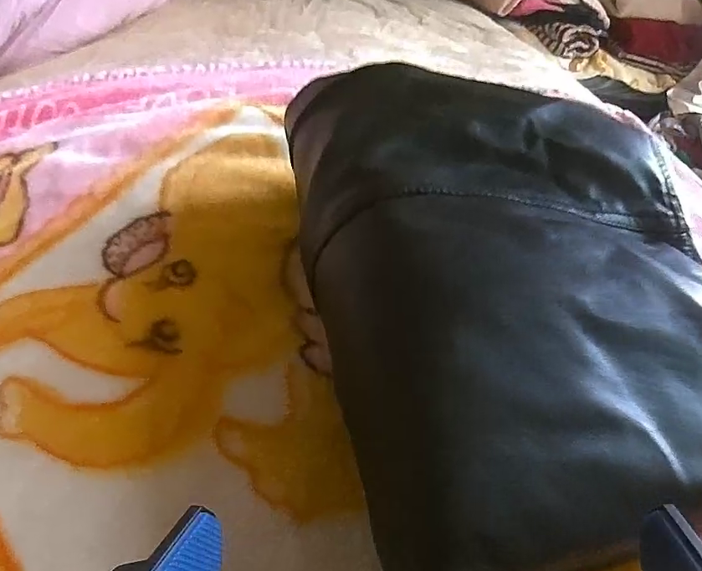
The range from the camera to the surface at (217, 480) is 19.6 cm.
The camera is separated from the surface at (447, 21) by 111.8 cm.
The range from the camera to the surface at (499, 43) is 100.8 cm.
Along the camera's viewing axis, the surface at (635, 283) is 17.3 cm out.
